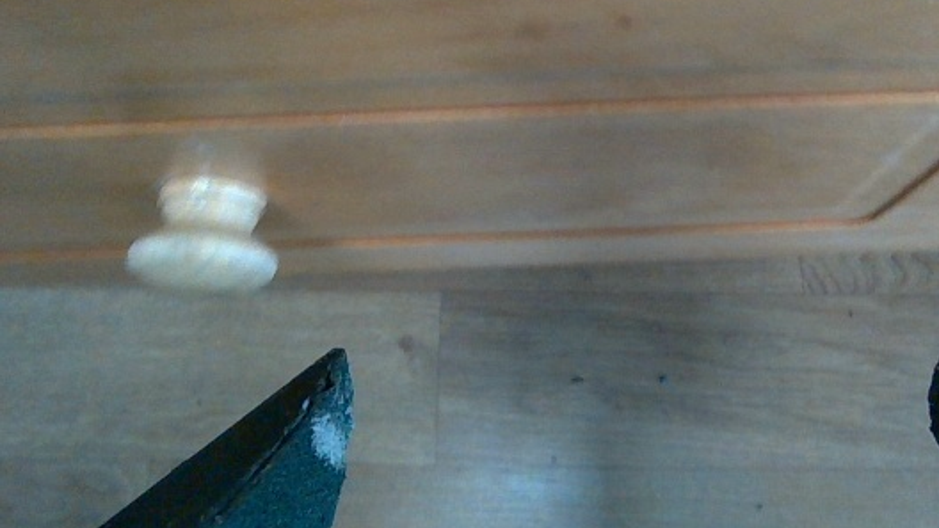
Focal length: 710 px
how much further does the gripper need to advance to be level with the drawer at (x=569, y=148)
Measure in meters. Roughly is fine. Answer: About 0.03 m along the axis.
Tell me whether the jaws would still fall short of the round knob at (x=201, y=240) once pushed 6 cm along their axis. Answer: no
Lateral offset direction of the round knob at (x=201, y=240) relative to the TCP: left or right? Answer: Confirmed: left.
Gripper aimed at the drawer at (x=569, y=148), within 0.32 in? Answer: no
